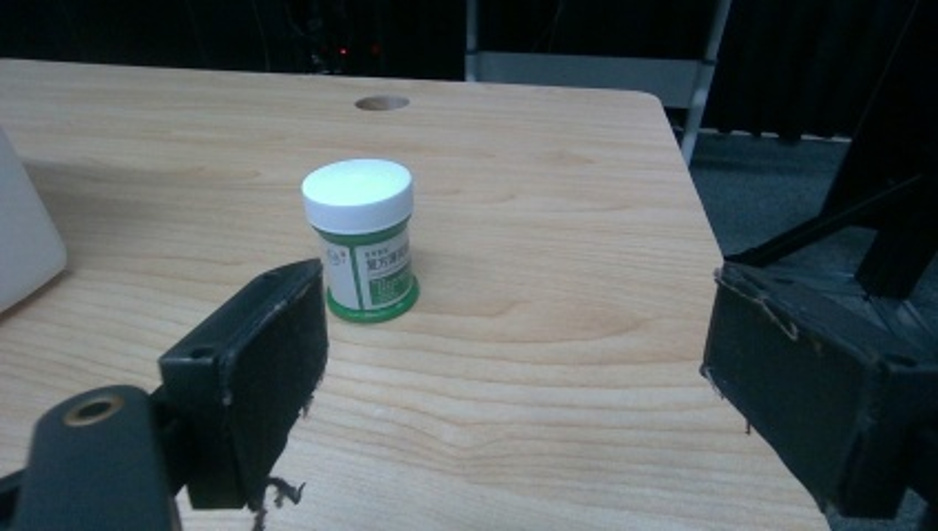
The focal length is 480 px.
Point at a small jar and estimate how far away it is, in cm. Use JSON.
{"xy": [357, 191], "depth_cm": 17.2}
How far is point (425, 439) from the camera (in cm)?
15.0
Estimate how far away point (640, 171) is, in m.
0.312
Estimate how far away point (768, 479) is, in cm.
13.8
